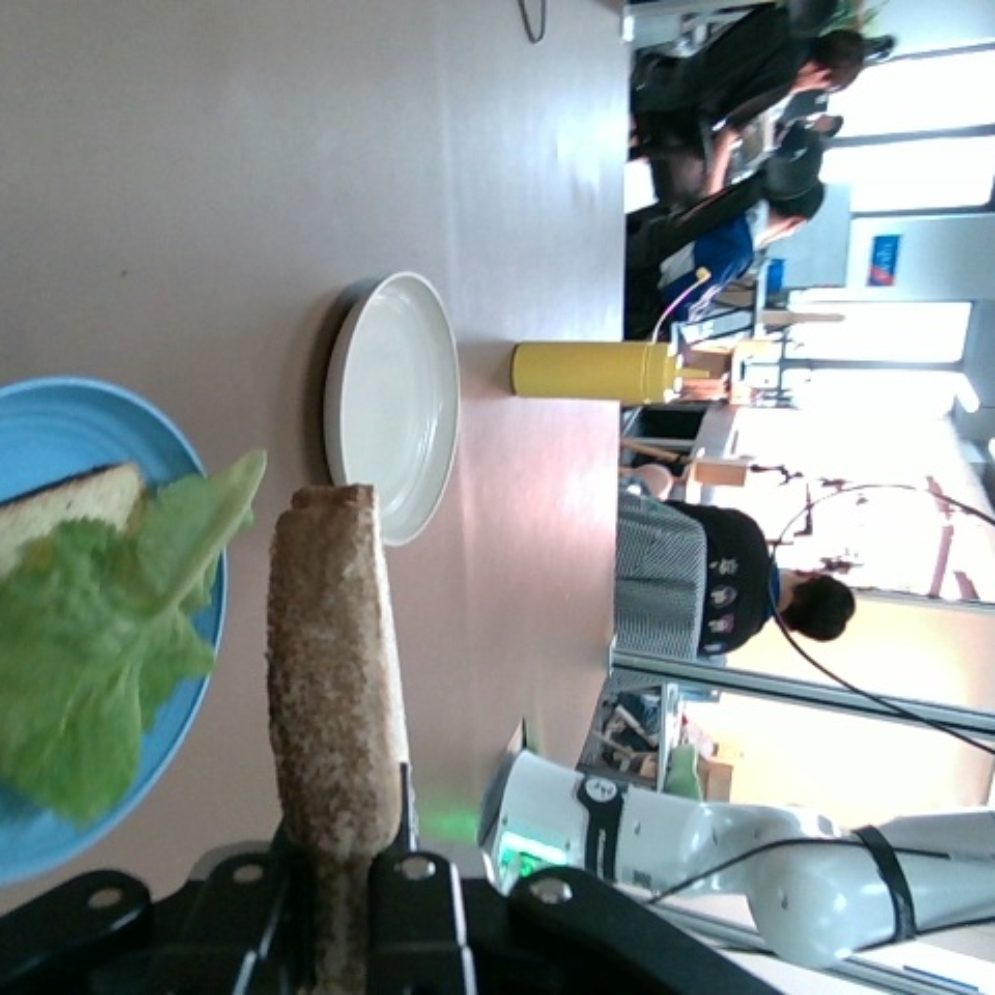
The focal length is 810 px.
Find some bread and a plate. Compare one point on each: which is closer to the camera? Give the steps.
Bread: at (332, 664), depth ≈ 13.5 cm
Plate: at (392, 374), depth ≈ 62.3 cm
Comparison: 13.5 < 62.3
Closer to the camera: bread
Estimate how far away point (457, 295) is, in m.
0.736
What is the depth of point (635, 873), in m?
0.937
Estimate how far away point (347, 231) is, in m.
0.550
